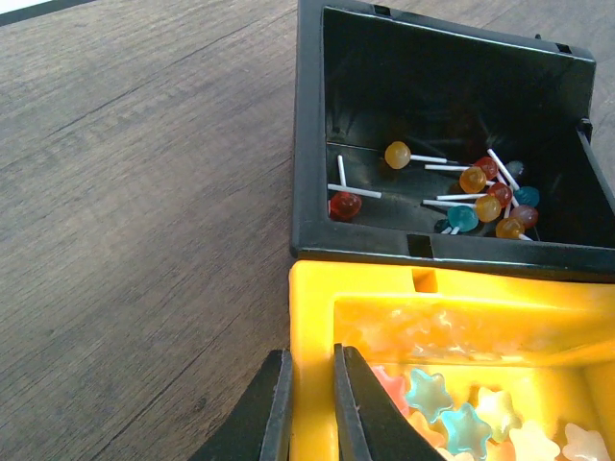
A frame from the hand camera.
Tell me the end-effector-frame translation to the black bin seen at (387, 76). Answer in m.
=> right: 0.035 meters; up: 0.064 meters; forward: 0.121 meters
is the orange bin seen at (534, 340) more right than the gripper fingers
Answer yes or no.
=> yes
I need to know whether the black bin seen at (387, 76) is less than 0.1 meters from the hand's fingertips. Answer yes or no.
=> no
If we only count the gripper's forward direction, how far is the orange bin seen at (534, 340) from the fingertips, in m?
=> 0.033 meters
